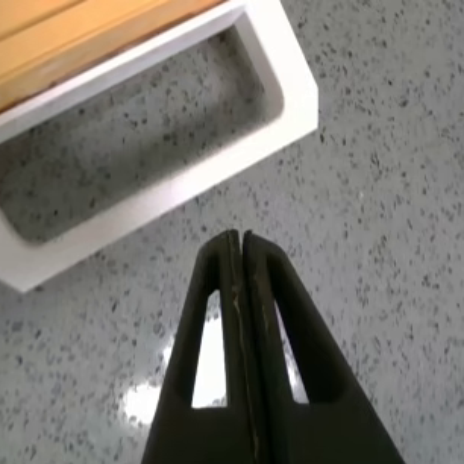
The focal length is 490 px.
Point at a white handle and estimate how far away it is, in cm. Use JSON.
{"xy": [20, 263], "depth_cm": 17.6}
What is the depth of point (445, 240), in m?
0.266
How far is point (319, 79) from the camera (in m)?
0.239
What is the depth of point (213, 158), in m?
0.188
